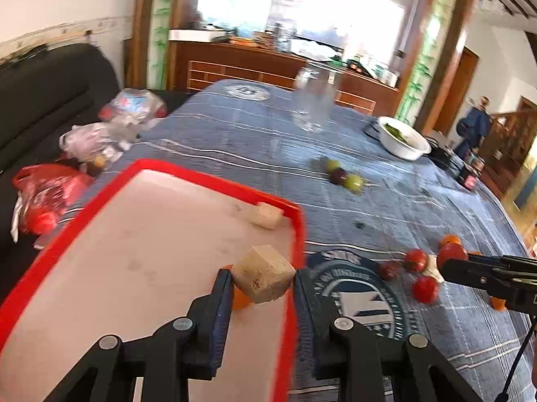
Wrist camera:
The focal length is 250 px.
<question>If the dark red fruit at (426, 286) is towed to the left on screen, is it being pulled toward the pale chunk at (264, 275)? Answer in JSON.</question>
<answer>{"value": "yes"}</answer>
<question>If I stand where the camera is, which way do I move my hand to go from the dark red fruit at (426, 286) to the pale chunk, right or left? Answer in JSON.</question>
<answer>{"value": "left"}</answer>
<question>Seen through the front of a slide of this image, which side holds the white bowl at (417, 148), right or left? Answer in JSON.</question>
<answer>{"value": "right"}</answer>
